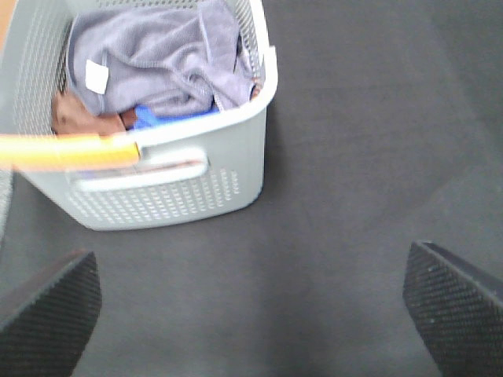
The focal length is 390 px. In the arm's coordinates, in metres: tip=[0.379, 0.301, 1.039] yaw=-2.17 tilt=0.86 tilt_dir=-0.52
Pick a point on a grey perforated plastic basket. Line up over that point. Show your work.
Grey perforated plastic basket: pixel (197, 184)
Spot straight below the gripper: (269, 348)
Error right in the picture: about -0.066 m
Error up in the picture: about 0.139 m
Picture right, in the arm's axes = (cos(yaw), sin(yaw)) = (cos(-2.17), sin(-2.17)) = (-0.564, -0.826)
Picture up, in the arm's axes = (-sin(yaw), cos(yaw)) = (0.826, -0.564)
Move = error right * picture right + error up * picture up = -0.066 * (-0.564, -0.826) + 0.139 * (0.826, -0.564) = (0.152, -0.024) m
Target = tip + move = (0.379, 0.301) + (0.152, -0.024) = (0.531, 0.277) m
Distance to move = sqrt(0.152^2 + (-0.024)^2) = 0.154 m
Lined up to begin with (within 0.02 m)? 0.154 >= 0.02, so no
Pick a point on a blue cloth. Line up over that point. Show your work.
Blue cloth: pixel (153, 118)
Spot straight below the gripper: (269, 348)
Error right in the picture: about -0.138 m
Error up in the picture: about 0.255 m
Picture right, in the arm's axes = (cos(yaw), sin(yaw)) = (cos(-2.17), sin(-2.17)) = (-0.564, -0.826)
Picture up, in the arm's axes = (-sin(yaw), cos(yaw)) = (0.826, -0.564)
Move = error right * picture right + error up * picture up = -0.138 * (-0.564, -0.826) + 0.255 * (0.826, -0.564) = (0.288, -0.030) m
Target = tip + move = (0.379, 0.301) + (0.288, -0.030) = (0.667, 0.271) m
Distance to move = sqrt(0.288^2 + (-0.030)^2) = 0.290 m
Lined up to begin with (within 0.02 m)? 0.290 >= 0.02, so no
